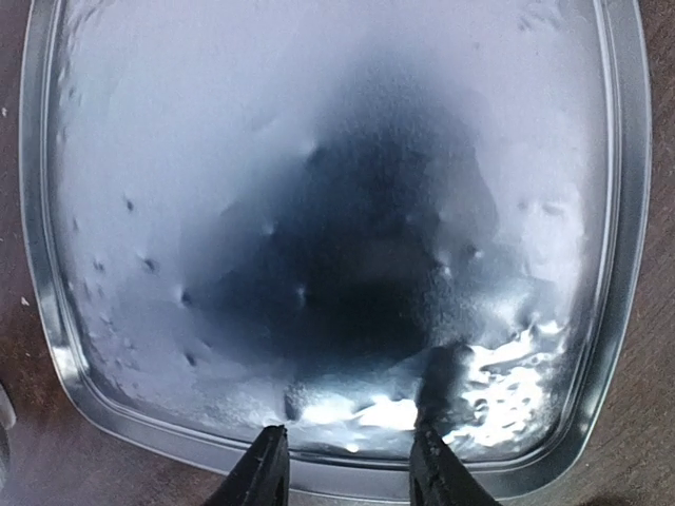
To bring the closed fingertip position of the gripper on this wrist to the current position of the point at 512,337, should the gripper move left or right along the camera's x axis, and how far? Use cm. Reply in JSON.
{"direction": "right", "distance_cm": 4.2}

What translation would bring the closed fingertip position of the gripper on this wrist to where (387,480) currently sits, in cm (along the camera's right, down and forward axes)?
(1.2, 1.7, 0.4)

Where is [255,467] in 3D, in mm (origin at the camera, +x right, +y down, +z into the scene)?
(-20, 49, 70)

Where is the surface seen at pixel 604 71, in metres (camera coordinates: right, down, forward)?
(0.066, -0.045, 0.066)

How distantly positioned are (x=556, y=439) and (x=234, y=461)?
105 millimetres

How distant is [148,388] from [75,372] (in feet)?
0.130

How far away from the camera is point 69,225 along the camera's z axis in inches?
3.92

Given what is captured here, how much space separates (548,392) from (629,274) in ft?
0.131

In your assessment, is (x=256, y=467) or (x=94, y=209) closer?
(x=256, y=467)

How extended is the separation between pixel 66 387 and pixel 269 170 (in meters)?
0.122

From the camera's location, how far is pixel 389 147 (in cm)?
7.9

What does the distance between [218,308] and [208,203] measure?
0.094 ft

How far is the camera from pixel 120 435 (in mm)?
104

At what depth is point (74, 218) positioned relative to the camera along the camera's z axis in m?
0.099

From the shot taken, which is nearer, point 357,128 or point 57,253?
point 357,128

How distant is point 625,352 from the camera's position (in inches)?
3.19

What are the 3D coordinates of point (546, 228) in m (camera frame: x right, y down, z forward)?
(0.049, -0.005, 0.077)

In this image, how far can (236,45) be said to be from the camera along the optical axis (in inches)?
3.11

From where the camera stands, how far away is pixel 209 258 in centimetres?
9.2

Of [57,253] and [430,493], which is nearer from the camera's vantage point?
[430,493]

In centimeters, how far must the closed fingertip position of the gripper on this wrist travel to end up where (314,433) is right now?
1.2

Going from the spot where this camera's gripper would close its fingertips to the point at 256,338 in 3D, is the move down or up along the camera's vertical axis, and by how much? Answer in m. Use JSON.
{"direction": "up", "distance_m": 0.030}

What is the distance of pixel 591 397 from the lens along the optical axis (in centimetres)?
8.1

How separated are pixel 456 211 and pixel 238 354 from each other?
70 mm

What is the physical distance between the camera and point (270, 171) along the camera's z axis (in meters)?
0.084
